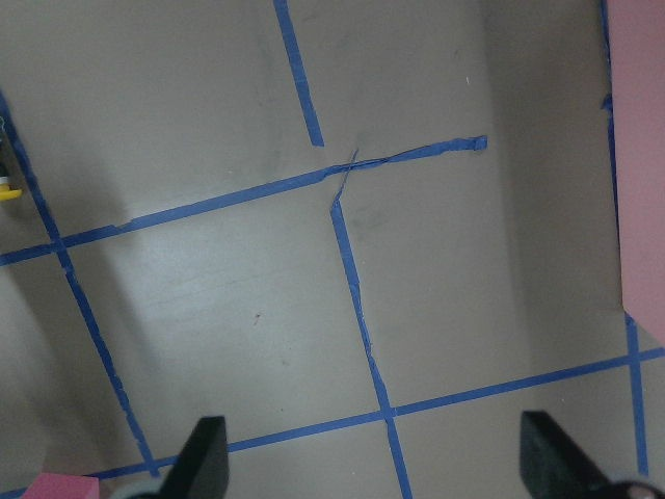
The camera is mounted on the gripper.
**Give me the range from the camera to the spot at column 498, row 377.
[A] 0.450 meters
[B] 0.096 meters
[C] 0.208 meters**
A

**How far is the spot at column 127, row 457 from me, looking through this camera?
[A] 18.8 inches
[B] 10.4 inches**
A

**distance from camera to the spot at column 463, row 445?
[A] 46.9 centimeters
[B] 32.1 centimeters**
A

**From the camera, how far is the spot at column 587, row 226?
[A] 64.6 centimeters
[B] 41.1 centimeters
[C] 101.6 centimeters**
B

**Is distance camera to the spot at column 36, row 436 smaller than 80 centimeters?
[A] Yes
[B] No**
A

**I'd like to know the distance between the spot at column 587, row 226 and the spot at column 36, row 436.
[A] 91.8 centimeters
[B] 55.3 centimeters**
B

